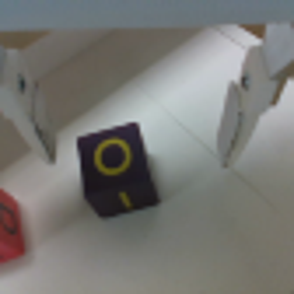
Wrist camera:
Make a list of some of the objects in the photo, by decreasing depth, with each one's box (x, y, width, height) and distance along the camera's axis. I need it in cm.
- red cube: [0, 189, 24, 73]; 19.7 cm
- dark purple cube: [77, 122, 81, 95]; 19.0 cm

